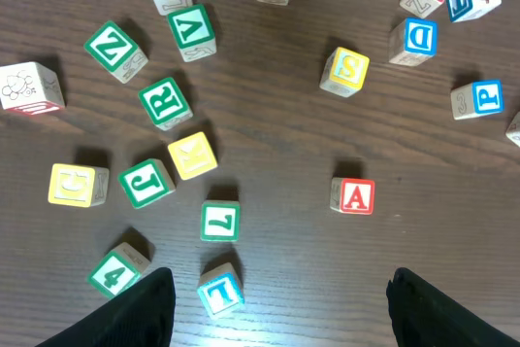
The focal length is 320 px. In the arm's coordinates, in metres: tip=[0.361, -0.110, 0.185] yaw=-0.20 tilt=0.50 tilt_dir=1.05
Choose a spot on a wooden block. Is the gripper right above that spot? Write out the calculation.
Wooden block: at (220, 288)
Spot straight below the gripper: (241, 216)
Offset right in the picture ≈ -0.018 m
Offset up in the picture ≈ -0.054 m
Picture right, in the arm's axes = (cos(yaw), sin(yaw)) = (cos(-0.20), sin(-0.20)) = (0.980, -0.199)
Picture up, in the arm's axes = (-sin(yaw), cos(yaw)) = (0.199, 0.980)
Move = offset right * picture right + offset up * picture up = -0.018 * (0.980, -0.199) + (-0.054) * (0.199, 0.980) = (-0.028, -0.049) m
New position = tip + move = (0.361, -0.110) + (-0.028, -0.049) = (0.333, -0.159) m
Distance to move = sqrt((-0.028)^2 + (-0.049)^2) = 0.056 m
Lined up (within 0.02 m)? 0.056 >= 0.02, so no
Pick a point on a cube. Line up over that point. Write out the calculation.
Cube: at (145, 180)
Spot straight below the gripper: (241, 216)
Offset right in the picture ≈ -0.077 m
Offset up in the picture ≈ 0.031 m
Picture right, in the arm's axes = (cos(yaw), sin(yaw)) = (cos(-0.20), sin(-0.20)) = (0.980, -0.199)
Picture up, in the arm's axes = (-sin(yaw), cos(yaw)) = (0.199, 0.980)
Move = offset right * picture right + offset up * picture up = -0.077 * (0.980, -0.199) + 0.031 * (0.199, 0.980) = (-0.069, 0.046) m
New position = tip + move = (0.361, -0.110) + (-0.069, 0.046) = (0.292, -0.064) m
Distance to move = sqrt((-0.069)^2 + 0.046^2) = 0.083 m
Lined up before moving (within 0.02 m)? 0.083 >= 0.02, so no
